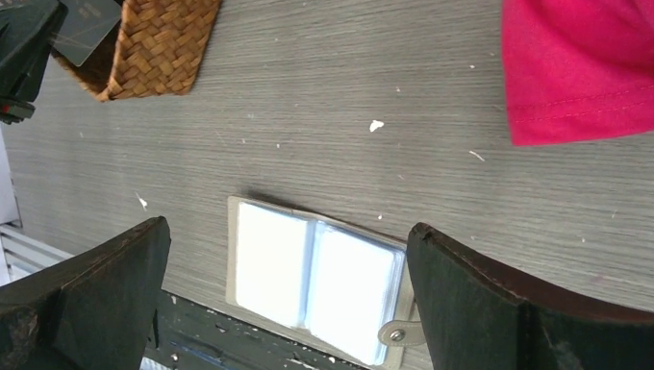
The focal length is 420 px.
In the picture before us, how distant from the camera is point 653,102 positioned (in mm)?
186

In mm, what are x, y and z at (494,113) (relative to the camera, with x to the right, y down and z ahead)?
(93, -40, 238)

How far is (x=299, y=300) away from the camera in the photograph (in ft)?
1.072

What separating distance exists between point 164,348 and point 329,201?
0.308 m

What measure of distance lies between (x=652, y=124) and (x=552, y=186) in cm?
5.5

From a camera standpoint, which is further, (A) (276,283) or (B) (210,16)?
(A) (276,283)

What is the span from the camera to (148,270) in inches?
4.90

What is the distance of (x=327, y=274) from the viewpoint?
30.8 cm

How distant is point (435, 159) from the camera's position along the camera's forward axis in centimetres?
26.1

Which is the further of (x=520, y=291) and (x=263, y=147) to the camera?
(x=263, y=147)

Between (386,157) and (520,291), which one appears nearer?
(520,291)

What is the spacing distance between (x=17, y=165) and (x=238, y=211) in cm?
44.4

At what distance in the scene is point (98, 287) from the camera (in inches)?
3.62

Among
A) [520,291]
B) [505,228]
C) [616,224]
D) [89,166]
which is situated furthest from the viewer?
[89,166]

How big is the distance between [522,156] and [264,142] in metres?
0.181

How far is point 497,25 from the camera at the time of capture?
0.225 meters

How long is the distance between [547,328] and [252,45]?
285 mm

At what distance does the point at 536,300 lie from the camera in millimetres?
78

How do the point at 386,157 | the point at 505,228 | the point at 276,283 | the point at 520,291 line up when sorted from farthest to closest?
the point at 276,283, the point at 386,157, the point at 505,228, the point at 520,291

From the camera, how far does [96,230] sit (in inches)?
19.35

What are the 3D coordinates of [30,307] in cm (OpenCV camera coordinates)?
(-5.2, 2.2, 6.9)

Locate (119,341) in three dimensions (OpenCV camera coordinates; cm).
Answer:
(-5.4, 4.1, 10.4)

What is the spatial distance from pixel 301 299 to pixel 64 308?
259mm
